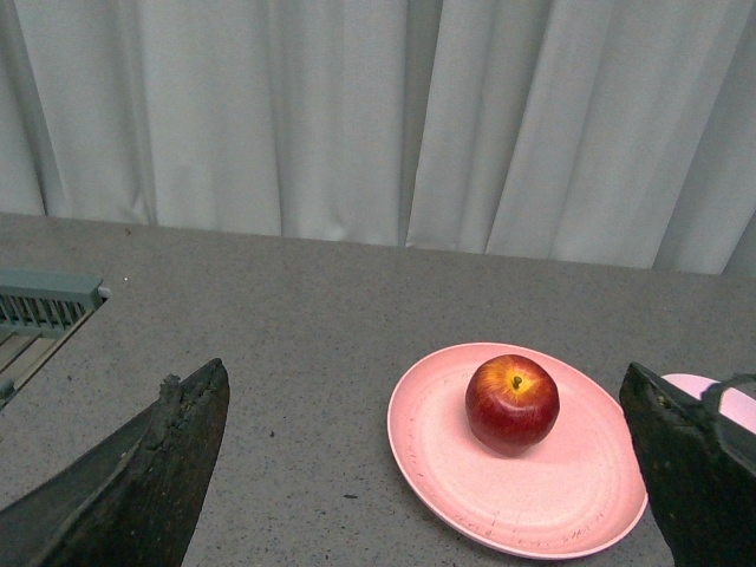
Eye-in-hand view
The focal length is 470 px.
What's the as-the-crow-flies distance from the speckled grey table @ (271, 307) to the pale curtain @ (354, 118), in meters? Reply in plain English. The estimated distance from the pale curtain @ (354, 118) to the speckled grey table @ (271, 307) is 0.283 m.
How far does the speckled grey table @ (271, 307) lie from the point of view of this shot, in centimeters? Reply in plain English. The range from the camera to the speckled grey table @ (271, 307) is 59.8 cm.
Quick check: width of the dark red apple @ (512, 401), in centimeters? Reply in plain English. In reality, the dark red apple @ (512, 401) is 7.8 cm wide.
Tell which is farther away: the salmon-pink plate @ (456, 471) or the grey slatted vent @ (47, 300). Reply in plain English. As for the salmon-pink plate @ (456, 471) and the grey slatted vent @ (47, 300), the farther away is the grey slatted vent.
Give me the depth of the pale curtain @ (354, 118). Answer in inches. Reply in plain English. The depth of the pale curtain @ (354, 118) is 25.5 in.
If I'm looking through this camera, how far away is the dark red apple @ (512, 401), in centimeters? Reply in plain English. The distance between the lens and the dark red apple @ (512, 401) is 39.1 cm.
